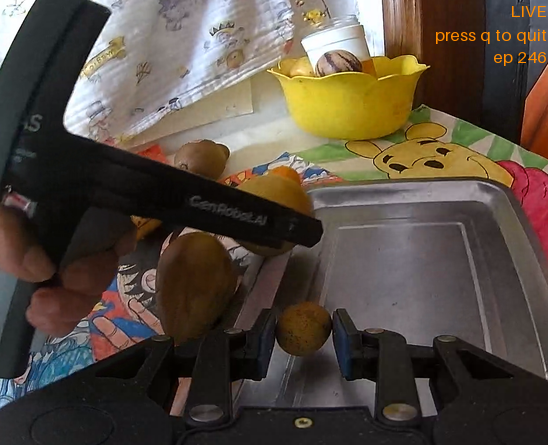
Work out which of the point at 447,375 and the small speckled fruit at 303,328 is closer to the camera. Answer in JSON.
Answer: {"result": "point at 447,375"}
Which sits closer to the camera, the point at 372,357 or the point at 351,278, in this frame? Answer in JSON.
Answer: {"result": "point at 372,357"}
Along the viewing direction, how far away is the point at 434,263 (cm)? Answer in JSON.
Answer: {"result_cm": 20.7}
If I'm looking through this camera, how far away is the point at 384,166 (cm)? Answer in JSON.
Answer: {"result_cm": 35.2}
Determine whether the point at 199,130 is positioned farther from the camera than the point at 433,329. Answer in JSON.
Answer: {"result": true}
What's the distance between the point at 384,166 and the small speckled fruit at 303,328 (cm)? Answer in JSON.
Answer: {"result_cm": 27.0}
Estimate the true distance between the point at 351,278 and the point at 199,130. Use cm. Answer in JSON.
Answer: {"result_cm": 36.9}
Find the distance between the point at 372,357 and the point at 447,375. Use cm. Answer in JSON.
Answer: {"result_cm": 3.1}
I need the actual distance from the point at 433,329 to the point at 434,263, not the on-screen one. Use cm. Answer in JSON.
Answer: {"result_cm": 5.6}
